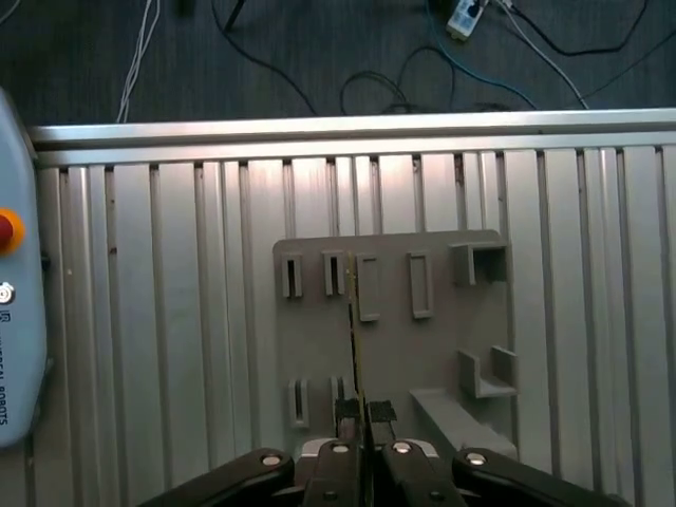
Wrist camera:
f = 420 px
**Work out how far the spot at pixel (x=22, y=205) is from the camera's viewpoint. Give it in cm. Roughly is fine. Digits only.**
33

**Range to the slatted metal table at (x=160, y=318) (cm)? Roughly is fine. Digits only.**
37

**Distance between the grey holder tray at (x=401, y=354) and the slatted metal table at (x=160, y=318) please
Give it in cm. Roughly is fine. Digits only.**
22

**Need to know the nearer one: the spot at pixel (x=437, y=488) or the spot at pixel (x=413, y=379).**
spot at pixel (x=437, y=488)

